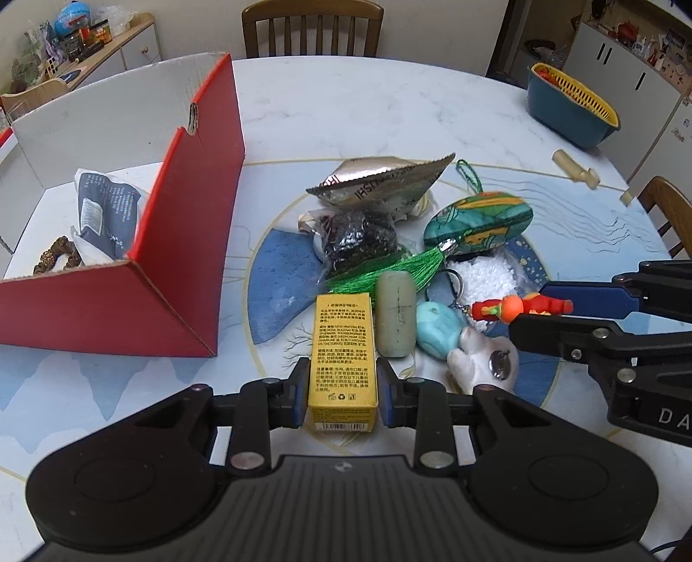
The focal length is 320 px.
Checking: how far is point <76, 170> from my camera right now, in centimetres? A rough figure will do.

About 26 centimetres from the camera.

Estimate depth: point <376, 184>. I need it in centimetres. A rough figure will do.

About 20 centimetres from the camera.

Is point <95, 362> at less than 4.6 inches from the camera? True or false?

false

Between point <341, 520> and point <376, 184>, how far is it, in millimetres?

Best guess: 189 millimetres.

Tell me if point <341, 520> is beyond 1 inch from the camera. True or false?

true

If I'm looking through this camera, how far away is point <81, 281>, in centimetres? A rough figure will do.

It's roughly 10 centimetres from the lens.

